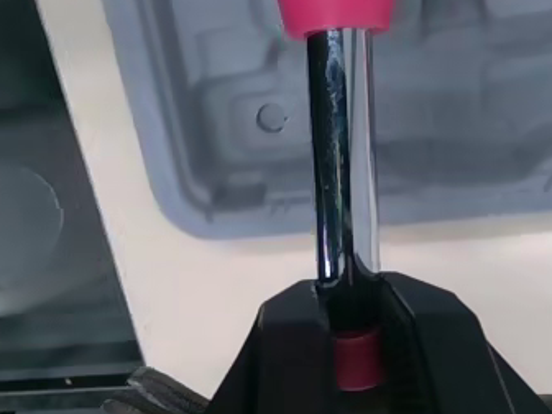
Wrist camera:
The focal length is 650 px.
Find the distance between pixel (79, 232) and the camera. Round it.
approximately 30cm
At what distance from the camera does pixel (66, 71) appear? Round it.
approximately 17cm
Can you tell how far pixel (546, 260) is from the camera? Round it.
approximately 16cm
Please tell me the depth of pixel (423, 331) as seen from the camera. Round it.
approximately 7cm
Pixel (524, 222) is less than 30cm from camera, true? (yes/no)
yes
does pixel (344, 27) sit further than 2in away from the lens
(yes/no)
yes
